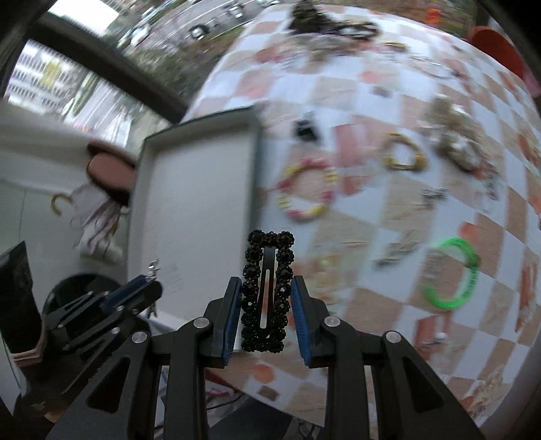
What's the distance to pixel x=154, y=283 from the camera position? Use inches. Reply in plain English.
As far as I can tell, pixel x=154, y=283 is 6.5 inches from the camera.
Depth reading at pixel x=231, y=177? Use inches. Reply in plain English.
The depth at pixel x=231, y=177 is 10.3 inches.
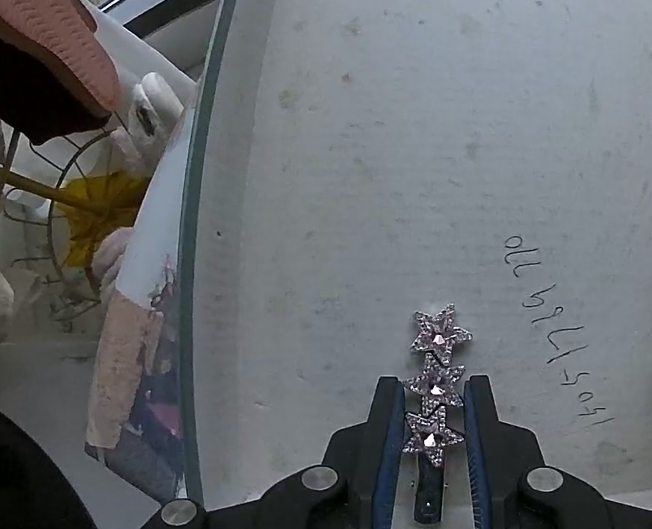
What's the distance to pixel x=316, y=365 from the camera position? Use inches. Reply in plain English.
As far as I can tell, pixel x=316, y=365 is 5.3 inches from the camera.
Depth reading at pixel x=629, y=254? Use inches. Reply in plain English.
The depth at pixel x=629, y=254 is 4.5 inches.
